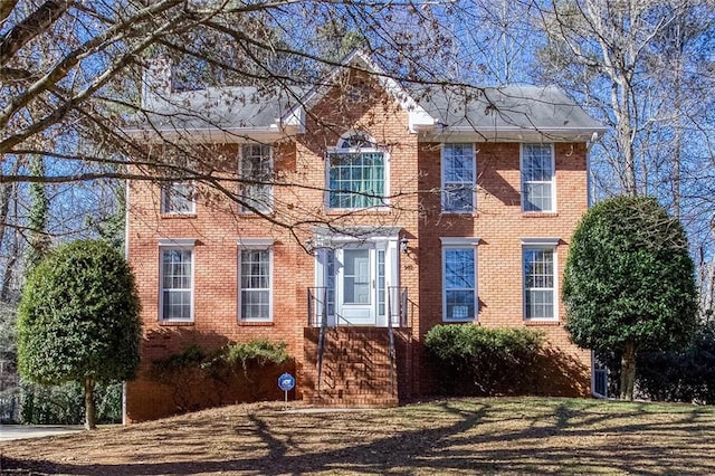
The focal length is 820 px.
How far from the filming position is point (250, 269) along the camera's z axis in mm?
18281

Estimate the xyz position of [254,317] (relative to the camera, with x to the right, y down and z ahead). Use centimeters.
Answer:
(-228, 176, 1817)

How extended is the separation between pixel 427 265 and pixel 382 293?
1.29 metres

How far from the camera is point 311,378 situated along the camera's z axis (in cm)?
1570

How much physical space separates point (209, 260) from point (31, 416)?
25.8ft

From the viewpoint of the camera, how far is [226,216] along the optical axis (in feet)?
60.9

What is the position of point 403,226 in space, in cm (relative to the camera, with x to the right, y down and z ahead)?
(97, -25, 1727)

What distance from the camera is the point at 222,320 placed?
18000 mm

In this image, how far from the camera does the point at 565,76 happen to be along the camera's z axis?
25.1 m

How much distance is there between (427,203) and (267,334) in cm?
451

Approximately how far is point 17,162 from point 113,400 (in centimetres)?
1223

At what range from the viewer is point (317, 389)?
1519 centimetres

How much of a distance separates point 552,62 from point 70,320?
49.8 ft

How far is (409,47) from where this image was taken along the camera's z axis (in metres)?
8.02

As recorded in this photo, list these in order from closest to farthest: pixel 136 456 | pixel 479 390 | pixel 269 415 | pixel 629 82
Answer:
pixel 136 456 → pixel 269 415 → pixel 479 390 → pixel 629 82

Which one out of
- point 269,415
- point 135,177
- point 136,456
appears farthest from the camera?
point 269,415

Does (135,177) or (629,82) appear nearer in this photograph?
(135,177)

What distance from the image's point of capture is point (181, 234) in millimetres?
18234

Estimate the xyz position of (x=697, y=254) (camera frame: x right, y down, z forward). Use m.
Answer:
(11.90, 0.57, 28.77)

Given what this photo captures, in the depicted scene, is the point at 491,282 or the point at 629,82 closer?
the point at 491,282

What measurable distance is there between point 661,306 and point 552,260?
2.93 metres

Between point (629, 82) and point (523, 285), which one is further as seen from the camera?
point (629, 82)

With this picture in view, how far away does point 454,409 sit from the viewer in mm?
13906
